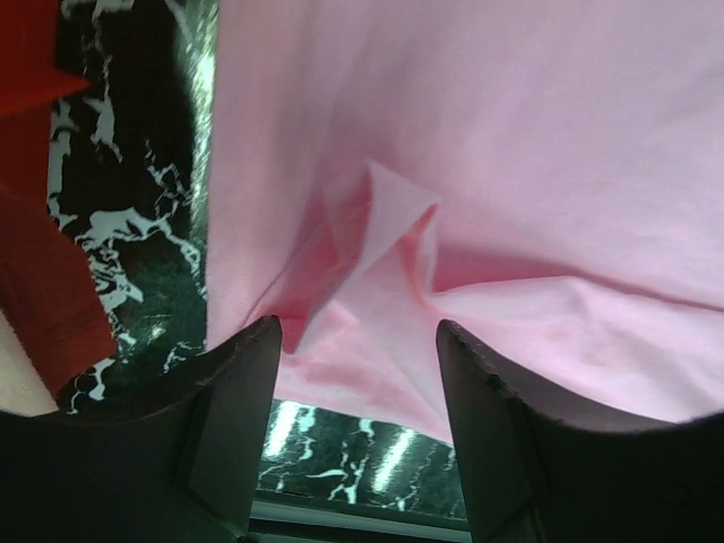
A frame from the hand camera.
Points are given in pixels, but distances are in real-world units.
The distance separating the spot at (x=173, y=22) and the spot at (x=315, y=282) is roughly 104 mm.
The range from the camera to the spot at (x=434, y=127) is 160 mm.
The estimated depth of the spot at (x=484, y=506) from the camera is 100 mm.
